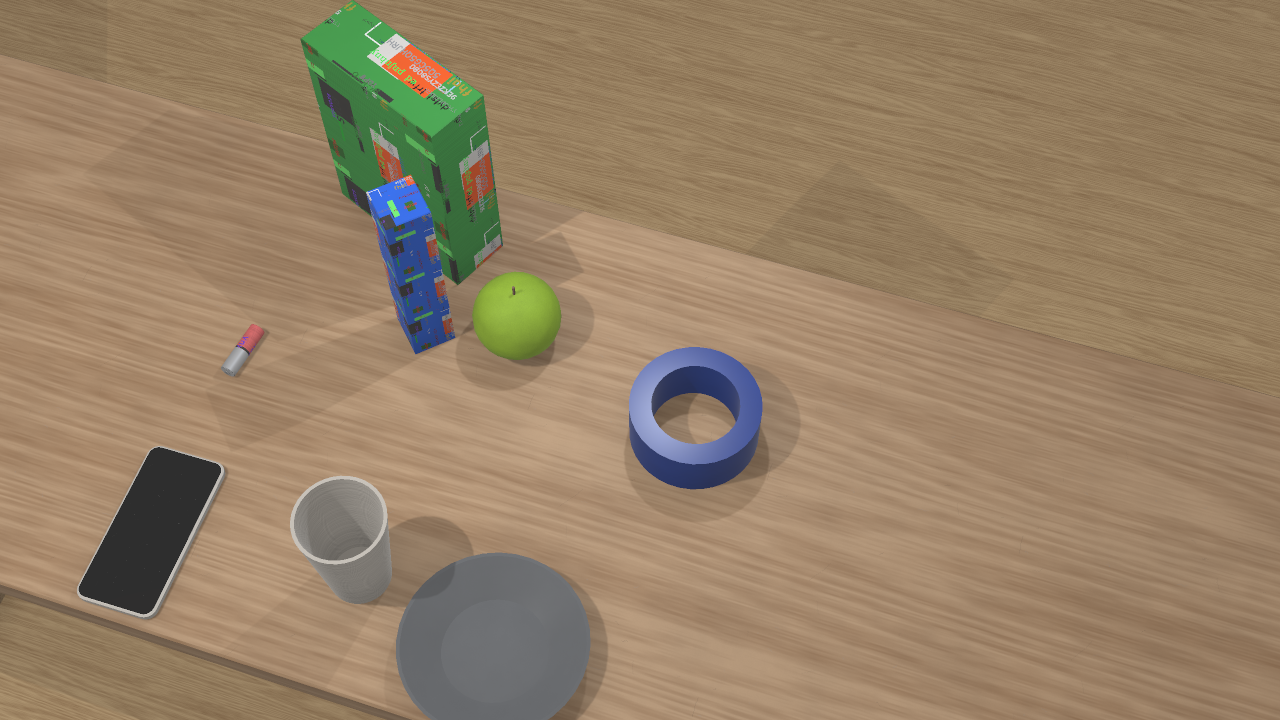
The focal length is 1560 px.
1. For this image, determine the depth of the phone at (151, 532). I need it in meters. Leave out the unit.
1.31
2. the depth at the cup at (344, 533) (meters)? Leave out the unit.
1.29
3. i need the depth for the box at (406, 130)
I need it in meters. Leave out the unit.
1.28
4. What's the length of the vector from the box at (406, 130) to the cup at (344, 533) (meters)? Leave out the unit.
0.34
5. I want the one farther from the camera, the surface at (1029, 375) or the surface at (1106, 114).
surface at (1106, 114)
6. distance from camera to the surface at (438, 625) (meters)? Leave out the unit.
1.27
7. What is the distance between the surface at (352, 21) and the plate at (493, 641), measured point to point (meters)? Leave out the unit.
0.53
